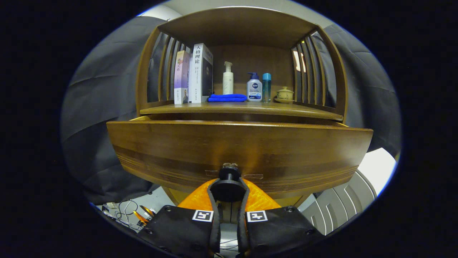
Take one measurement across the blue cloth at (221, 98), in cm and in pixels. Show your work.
Real size ≈ 13.3 cm
Edges: (208, 98), (246, 98)
Size in the image = 246 - 208 = 38 px
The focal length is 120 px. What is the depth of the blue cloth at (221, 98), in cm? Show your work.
Depth = focal length · real size / size in the image = 120 · 13.3 / 38 = 42.0 cm
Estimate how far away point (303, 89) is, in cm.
38.8
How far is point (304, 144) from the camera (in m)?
0.114
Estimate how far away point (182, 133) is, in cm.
12.3
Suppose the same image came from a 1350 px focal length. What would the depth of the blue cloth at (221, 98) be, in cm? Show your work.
Depth = focal length · real size / size in the image = 1350 · 13.3 / 38 = 472.5 cm
